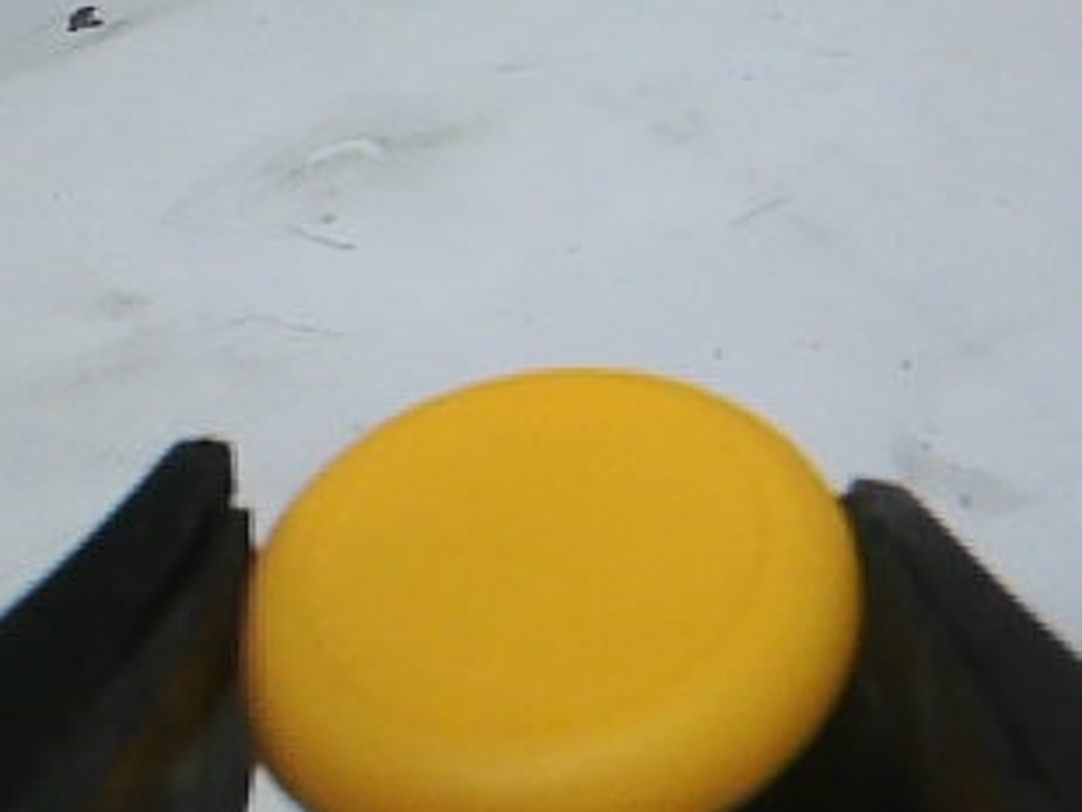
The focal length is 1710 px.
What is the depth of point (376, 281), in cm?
24.0
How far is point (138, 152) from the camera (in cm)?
27.0
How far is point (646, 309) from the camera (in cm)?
23.0
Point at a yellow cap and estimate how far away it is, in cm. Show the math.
Position in the image: (548, 628)
Endpoints: (246, 621), (856, 621)
Span in the image = 856 - 246 = 610 px
Real span ≈ 3.6 cm
Depth = focal length × real span / span in the image = 1710 × 3.6 / 610 = 10.1 cm
